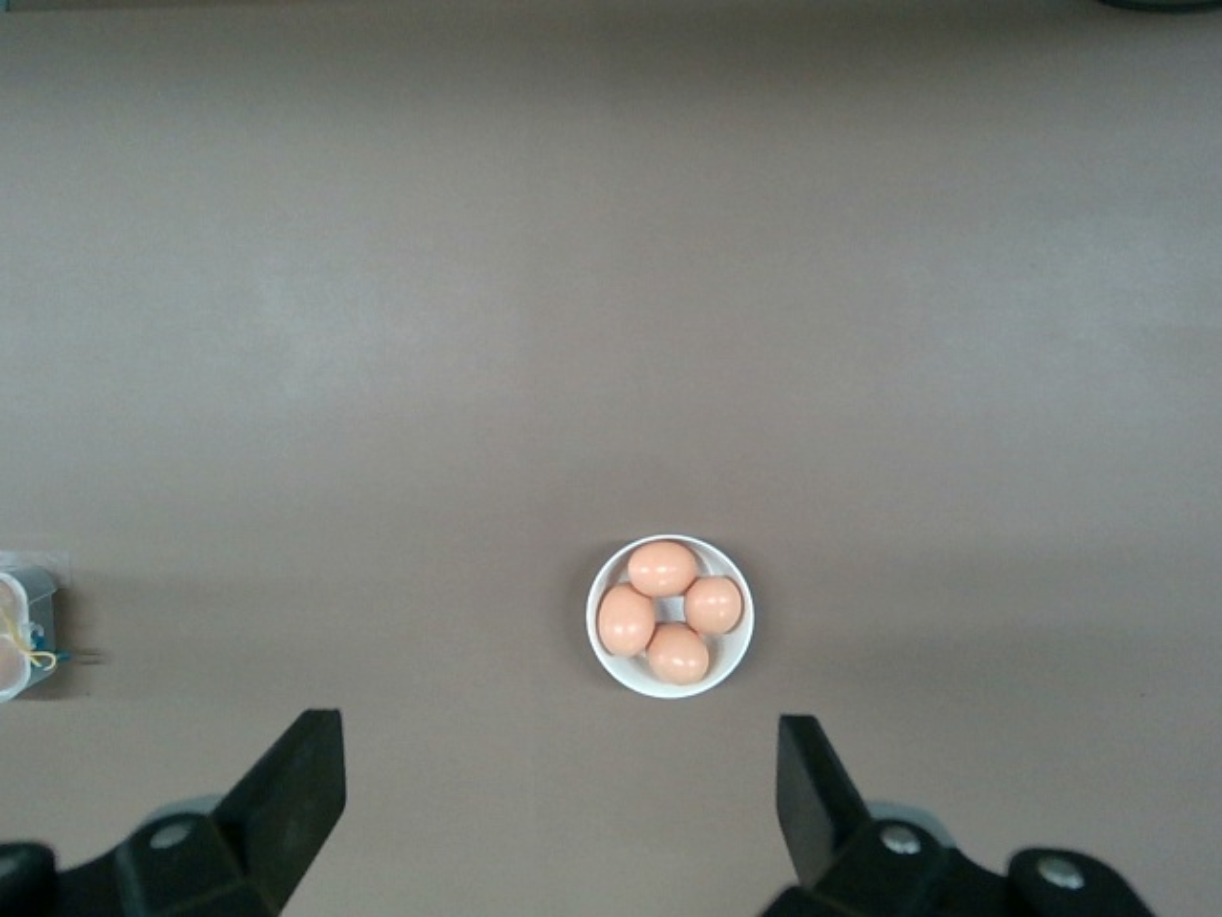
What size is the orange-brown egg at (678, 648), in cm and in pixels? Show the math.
True span ≈ 4.2 cm
Edges: (678, 623), (678, 684)
Span in pixels = 684 - 623 = 61 px
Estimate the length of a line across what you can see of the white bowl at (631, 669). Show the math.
True span ≈ 12.0 cm
Edges: (587, 617), (753, 617)
Span in pixels = 753 - 587 = 166 px
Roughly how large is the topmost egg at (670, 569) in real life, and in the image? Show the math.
True span ≈ 5.0 cm
Edges: (629, 569), (697, 569)
Span in pixels = 697 - 629 = 68 px
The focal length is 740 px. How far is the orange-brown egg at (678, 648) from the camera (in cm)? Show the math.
Depth = focal length · true span / span in pixels = 740 · 4.2 / 61 = 51.0 cm
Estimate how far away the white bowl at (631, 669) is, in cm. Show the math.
Depth = focal length · true span / span in pixels = 740 · 12.0 / 166 = 53.5 cm
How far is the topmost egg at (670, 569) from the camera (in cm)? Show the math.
Depth = focal length · true span / span in pixels = 740 · 5.0 / 68 = 54.4 cm
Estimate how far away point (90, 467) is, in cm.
58.6
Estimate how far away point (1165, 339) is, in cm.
54.4
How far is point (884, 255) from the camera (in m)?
0.547
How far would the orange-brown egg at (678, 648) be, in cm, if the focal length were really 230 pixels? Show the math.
Depth = focal length · true span / span in pixels = 230 · 4.2 / 61 = 15.8 cm
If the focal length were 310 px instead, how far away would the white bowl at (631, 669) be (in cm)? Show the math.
Depth = focal length · true span / span in pixels = 310 · 12.0 / 166 = 22.4 cm
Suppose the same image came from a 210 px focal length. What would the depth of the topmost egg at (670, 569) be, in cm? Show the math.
Depth = focal length · true span / span in pixels = 210 · 5.0 / 68 = 15.4 cm
